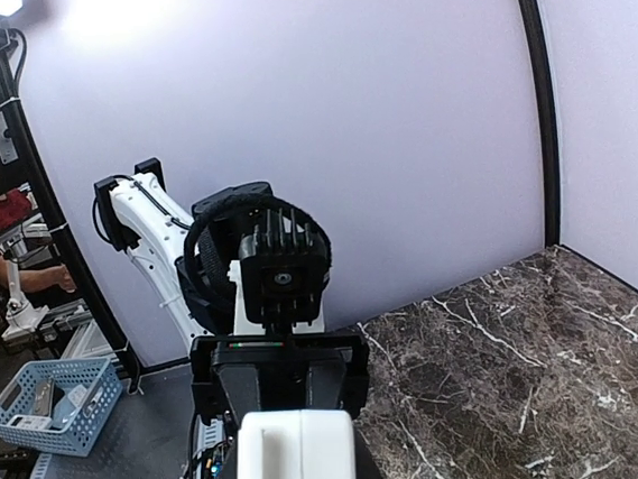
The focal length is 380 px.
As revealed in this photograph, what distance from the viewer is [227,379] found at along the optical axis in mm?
175

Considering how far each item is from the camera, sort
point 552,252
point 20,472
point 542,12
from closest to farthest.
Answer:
point 20,472 → point 542,12 → point 552,252

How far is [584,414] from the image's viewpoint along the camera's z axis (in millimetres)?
405

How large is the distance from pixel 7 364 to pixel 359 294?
2949 millimetres

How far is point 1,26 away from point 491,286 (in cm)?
104.2

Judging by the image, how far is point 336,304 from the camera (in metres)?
0.772

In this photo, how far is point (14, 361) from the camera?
217.5 cm

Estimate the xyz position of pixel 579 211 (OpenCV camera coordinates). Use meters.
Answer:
(0.587, -0.065, 0.731)

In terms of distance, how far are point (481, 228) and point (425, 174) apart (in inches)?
7.60

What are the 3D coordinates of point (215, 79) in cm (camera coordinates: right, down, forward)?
(-16.7, -26.5, 58.1)

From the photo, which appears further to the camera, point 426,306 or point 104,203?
point 426,306

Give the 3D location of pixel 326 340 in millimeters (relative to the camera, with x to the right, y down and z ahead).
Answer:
(5, 57, 213)

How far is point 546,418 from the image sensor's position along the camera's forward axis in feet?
1.395

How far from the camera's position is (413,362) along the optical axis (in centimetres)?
60.6

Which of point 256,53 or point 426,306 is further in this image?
point 426,306

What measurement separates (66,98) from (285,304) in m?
0.598

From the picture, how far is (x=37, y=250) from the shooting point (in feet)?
2.348

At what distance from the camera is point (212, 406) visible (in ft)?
0.681

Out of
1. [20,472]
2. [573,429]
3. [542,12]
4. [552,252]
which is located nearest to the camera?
[573,429]

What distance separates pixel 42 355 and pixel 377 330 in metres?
1.081

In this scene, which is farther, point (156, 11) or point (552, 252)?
point (552, 252)

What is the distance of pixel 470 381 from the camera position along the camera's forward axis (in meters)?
0.532

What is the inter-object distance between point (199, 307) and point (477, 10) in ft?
2.414
